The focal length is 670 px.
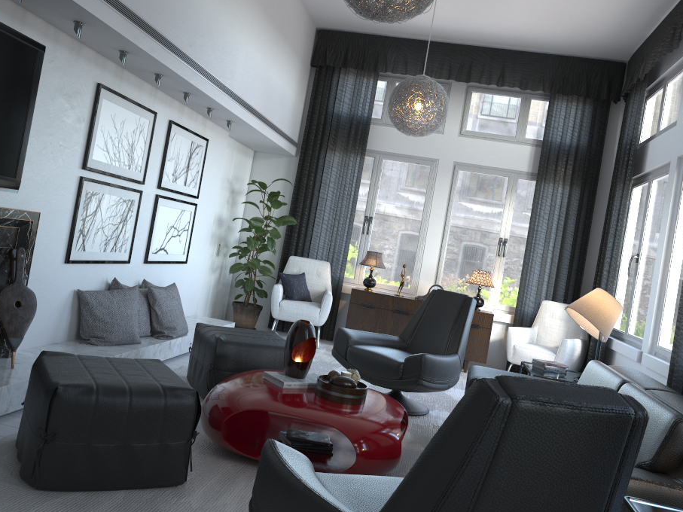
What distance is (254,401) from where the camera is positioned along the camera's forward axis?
294 cm

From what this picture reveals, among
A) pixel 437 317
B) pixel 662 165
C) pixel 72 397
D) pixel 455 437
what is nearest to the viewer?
pixel 455 437

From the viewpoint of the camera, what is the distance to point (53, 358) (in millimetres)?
2706

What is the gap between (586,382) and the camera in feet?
11.9

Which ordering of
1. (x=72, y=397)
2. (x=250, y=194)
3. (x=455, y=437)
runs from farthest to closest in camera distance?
(x=250, y=194), (x=72, y=397), (x=455, y=437)

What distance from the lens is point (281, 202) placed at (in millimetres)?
6624

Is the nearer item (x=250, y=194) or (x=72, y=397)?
(x=72, y=397)

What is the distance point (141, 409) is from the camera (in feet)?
8.03

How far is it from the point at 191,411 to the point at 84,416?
1.28ft

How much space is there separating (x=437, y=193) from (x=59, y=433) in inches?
208

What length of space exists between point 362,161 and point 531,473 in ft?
19.4

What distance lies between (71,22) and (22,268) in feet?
4.14

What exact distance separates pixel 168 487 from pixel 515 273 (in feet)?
16.6

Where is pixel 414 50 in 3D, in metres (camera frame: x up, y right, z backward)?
(2.16, 0.77, -6.93)

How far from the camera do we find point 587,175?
264 inches

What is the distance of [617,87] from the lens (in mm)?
6639

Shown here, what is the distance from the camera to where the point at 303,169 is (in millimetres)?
7181

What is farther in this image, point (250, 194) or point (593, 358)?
point (250, 194)

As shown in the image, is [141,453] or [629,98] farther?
[629,98]

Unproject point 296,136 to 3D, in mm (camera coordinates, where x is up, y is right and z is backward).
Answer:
(1288, -487, -7134)

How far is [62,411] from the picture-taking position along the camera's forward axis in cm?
232

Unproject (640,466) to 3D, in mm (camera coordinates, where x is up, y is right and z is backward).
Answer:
(-759, 1080, -2477)

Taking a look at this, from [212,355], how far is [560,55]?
486 cm
